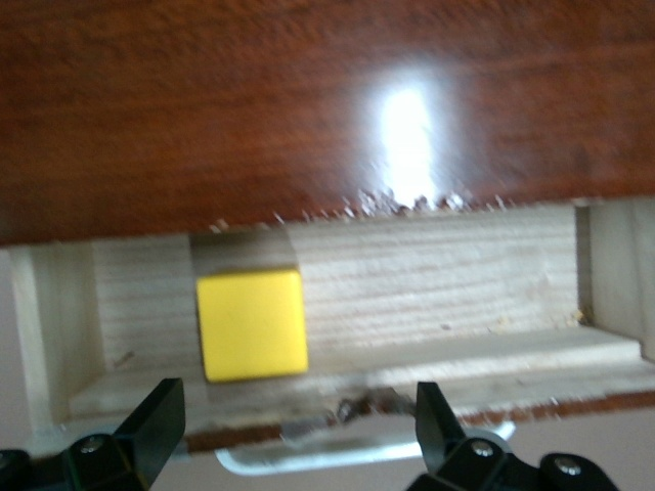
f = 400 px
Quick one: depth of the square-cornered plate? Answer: This photo doesn't show any square-cornered plate.
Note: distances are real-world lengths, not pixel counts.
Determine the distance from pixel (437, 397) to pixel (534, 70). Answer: 13.4 cm
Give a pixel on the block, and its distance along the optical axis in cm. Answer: (252, 325), 19.1 cm
